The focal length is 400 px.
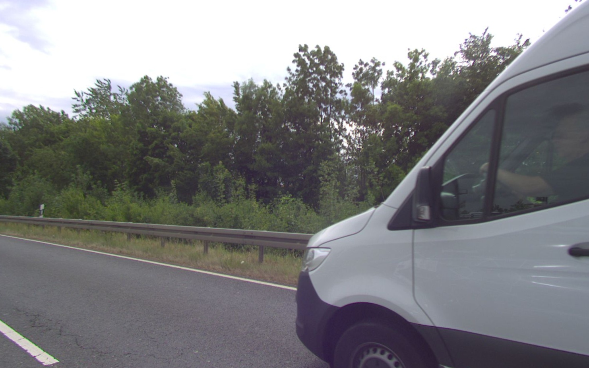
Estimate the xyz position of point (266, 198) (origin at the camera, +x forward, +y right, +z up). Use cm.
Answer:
(2464, -187, -90)

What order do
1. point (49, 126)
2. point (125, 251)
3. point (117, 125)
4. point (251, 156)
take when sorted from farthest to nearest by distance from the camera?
1. point (49, 126)
2. point (117, 125)
3. point (251, 156)
4. point (125, 251)

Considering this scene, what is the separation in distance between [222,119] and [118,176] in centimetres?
1583

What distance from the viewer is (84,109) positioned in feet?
120

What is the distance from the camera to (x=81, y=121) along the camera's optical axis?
37.7 metres

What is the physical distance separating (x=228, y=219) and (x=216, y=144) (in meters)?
11.0

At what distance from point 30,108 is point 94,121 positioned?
65.7ft

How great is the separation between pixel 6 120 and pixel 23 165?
24.6 ft

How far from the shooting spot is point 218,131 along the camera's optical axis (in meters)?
25.3

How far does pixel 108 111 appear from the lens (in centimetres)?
3450

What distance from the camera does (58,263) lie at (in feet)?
30.0

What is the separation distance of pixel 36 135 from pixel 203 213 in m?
37.6

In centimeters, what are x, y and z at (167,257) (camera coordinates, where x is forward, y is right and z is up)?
(947, -311, -174)

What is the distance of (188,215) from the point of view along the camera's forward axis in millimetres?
14179

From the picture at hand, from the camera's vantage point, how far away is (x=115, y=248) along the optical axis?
11384 mm

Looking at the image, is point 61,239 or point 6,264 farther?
point 61,239

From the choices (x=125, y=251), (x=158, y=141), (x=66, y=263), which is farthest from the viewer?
(x=158, y=141)

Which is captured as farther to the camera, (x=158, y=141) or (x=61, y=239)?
(x=158, y=141)

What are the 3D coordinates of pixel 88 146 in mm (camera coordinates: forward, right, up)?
(30313, -16027, 2806)

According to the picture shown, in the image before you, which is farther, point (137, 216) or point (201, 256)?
point (137, 216)

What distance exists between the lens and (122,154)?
107ft

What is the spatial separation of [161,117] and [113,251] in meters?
18.5

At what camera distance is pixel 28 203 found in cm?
2464
